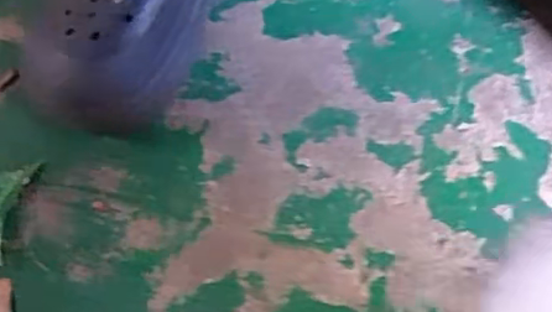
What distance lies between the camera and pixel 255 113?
56.2 cm

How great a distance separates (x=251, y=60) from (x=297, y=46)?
0.125ft

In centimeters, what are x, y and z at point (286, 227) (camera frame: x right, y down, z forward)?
(0.7, 5.1, 52.4)

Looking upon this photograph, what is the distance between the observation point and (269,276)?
510mm

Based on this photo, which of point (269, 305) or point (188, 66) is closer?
point (269, 305)

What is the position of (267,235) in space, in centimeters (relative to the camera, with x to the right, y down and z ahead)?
(-0.6, 5.7, 52.4)

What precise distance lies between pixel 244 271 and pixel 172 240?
0.057 m

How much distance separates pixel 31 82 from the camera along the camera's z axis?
0.560m

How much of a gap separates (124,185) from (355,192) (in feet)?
0.551

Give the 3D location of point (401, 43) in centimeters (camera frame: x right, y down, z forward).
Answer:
(9.9, -8.9, 58.6)

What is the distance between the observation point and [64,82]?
55.5cm

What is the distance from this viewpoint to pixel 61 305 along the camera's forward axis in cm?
50.0

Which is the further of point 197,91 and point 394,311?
point 197,91

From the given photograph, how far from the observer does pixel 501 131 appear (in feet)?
1.811

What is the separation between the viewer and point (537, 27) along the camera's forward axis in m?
0.588

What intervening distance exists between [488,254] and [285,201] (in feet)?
0.475

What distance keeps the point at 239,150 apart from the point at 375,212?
0.110 metres

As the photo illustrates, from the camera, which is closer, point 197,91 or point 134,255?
point 134,255

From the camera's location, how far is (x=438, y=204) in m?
0.528

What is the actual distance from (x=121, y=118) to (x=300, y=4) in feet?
0.575

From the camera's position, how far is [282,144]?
0.551 meters
